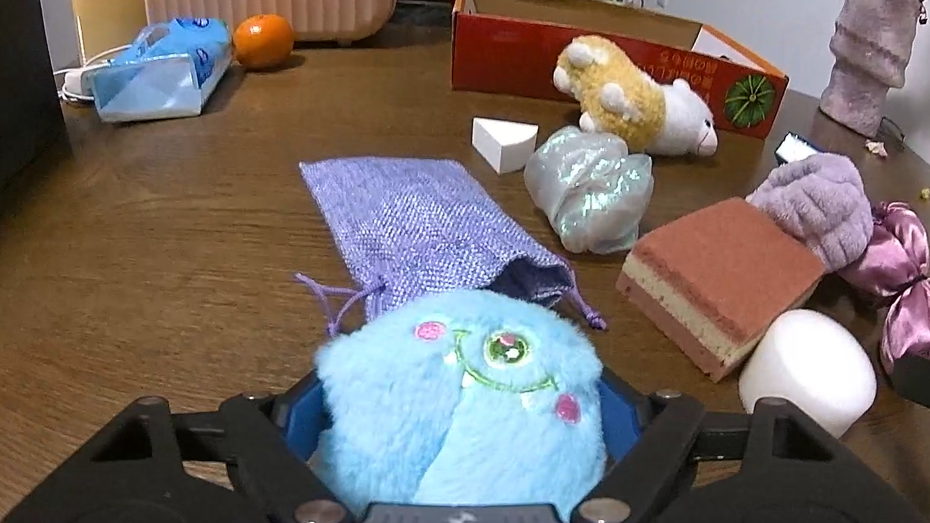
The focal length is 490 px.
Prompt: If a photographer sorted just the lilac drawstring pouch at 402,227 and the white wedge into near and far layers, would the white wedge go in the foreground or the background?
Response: the background

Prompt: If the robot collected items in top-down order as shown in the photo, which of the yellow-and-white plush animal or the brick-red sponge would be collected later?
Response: the brick-red sponge

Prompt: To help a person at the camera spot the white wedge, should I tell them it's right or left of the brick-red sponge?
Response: left

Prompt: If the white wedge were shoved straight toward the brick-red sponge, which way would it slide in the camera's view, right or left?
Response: right

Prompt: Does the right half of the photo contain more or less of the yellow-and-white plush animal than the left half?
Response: more

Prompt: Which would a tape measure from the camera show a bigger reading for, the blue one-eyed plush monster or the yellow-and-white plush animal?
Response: the yellow-and-white plush animal

